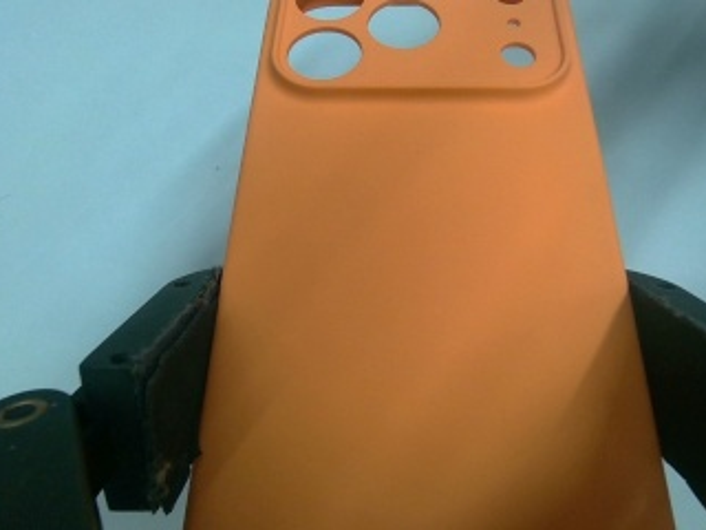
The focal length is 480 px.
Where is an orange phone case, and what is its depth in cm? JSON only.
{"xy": [426, 403], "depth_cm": 6.7}
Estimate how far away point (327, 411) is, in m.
0.067
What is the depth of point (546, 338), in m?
0.071
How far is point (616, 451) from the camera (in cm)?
6.5
